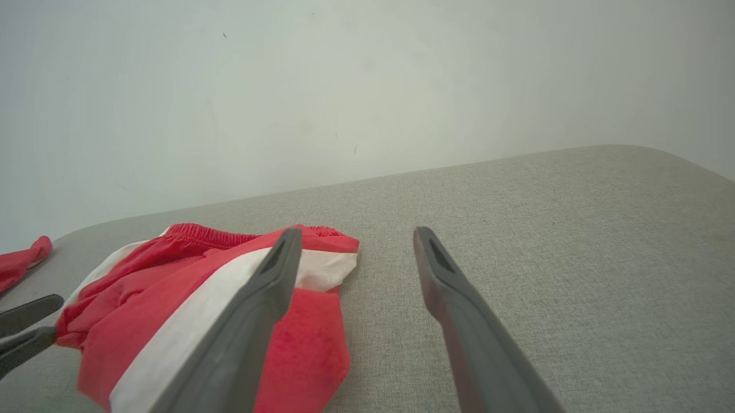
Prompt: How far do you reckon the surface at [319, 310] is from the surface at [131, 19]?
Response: About 623 mm

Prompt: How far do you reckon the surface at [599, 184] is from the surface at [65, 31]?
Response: About 876 mm

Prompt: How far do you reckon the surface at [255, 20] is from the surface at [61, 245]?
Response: About 472 mm

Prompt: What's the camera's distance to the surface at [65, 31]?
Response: About 475 mm

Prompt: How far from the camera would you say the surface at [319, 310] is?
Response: About 153 mm

